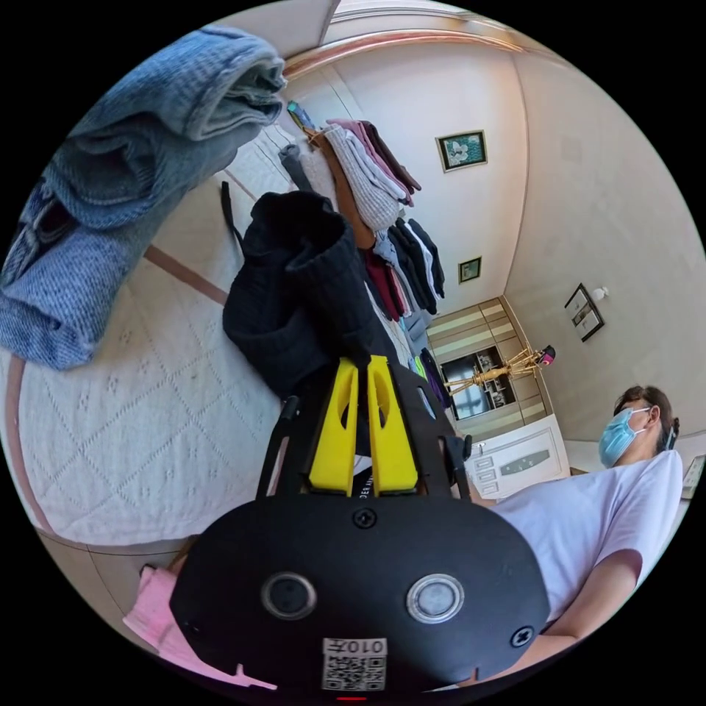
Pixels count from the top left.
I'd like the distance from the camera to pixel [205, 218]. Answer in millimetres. Depth: 159 millimetres.
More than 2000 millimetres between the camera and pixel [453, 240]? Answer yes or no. Yes.
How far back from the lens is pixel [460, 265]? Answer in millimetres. Approximately 3717 millimetres.
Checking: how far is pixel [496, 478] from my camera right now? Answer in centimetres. Estimated at 257.1 centimetres.
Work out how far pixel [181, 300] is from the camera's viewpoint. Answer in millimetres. That's 127 millimetres.
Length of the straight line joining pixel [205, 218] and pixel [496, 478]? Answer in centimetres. Straight line: 404.0 centimetres.
